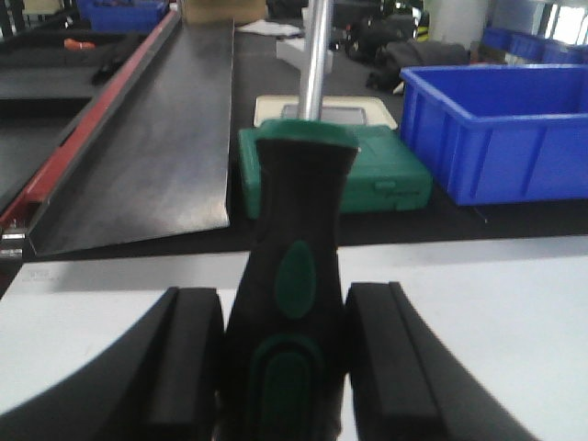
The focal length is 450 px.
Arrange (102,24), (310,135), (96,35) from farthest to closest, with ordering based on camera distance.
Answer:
1. (102,24)
2. (96,35)
3. (310,135)

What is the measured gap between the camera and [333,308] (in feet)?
0.376

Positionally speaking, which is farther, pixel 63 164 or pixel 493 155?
pixel 63 164

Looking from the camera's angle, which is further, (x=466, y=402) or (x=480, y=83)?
(x=480, y=83)

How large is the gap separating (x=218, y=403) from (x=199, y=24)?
8.446 ft

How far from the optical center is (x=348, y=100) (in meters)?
1.368

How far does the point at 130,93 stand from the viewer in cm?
132.6

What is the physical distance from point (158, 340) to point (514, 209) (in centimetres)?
89.0

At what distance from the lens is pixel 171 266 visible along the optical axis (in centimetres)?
75.1

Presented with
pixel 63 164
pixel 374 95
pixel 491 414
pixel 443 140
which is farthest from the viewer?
pixel 374 95

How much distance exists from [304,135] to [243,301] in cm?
4.3

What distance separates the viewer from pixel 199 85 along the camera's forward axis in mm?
1429

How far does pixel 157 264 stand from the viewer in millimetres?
758

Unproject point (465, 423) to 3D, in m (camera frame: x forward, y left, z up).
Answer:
(0.069, -0.027, -0.033)

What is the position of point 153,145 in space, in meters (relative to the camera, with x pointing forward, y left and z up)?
(1.028, 0.296, 0.125)

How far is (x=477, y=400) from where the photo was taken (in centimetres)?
7.6

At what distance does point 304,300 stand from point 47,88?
202.5cm

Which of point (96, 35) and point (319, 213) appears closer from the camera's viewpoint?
point (319, 213)

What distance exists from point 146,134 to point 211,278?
1.667ft

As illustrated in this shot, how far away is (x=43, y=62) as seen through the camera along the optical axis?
2.193 metres

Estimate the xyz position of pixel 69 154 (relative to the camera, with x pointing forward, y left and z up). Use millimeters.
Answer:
(1034, 488, 104)

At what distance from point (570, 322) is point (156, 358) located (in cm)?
72.0

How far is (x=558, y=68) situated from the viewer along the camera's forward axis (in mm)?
1078
